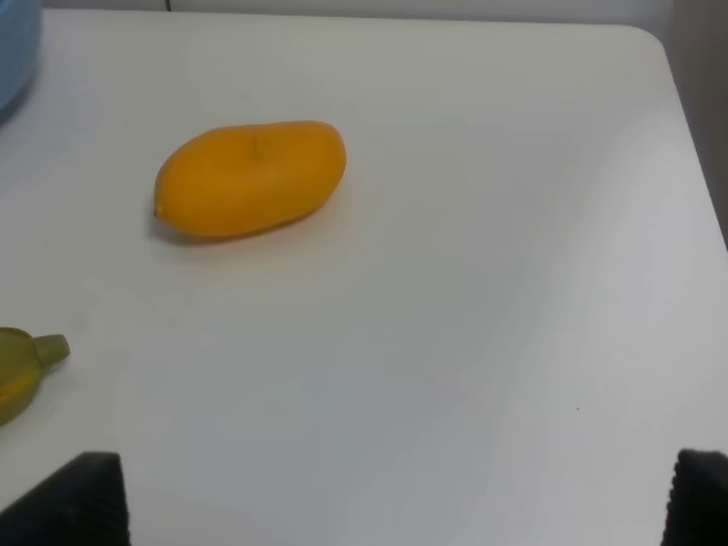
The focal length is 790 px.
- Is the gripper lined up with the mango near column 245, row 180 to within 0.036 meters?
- Nope.
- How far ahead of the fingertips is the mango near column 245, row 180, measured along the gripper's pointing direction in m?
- 0.360 meters.
